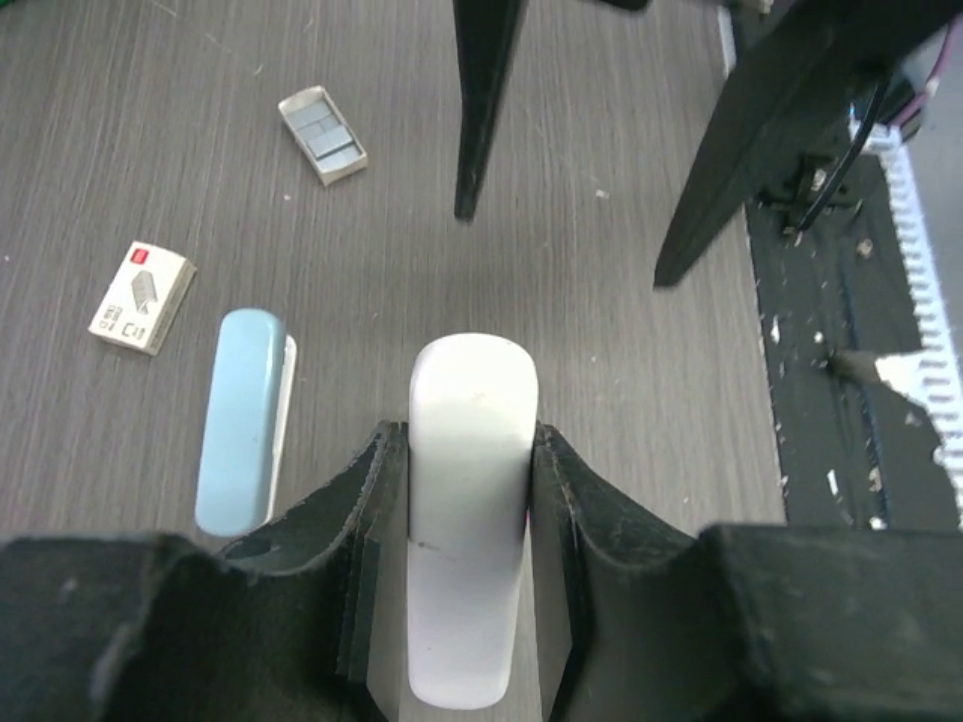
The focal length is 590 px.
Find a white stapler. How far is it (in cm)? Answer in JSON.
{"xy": [471, 497], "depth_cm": 13.0}
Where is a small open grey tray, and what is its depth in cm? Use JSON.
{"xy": [322, 136], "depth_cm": 35.1}
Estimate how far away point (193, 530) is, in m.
0.290
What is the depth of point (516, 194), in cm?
36.8
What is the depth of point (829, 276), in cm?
37.5
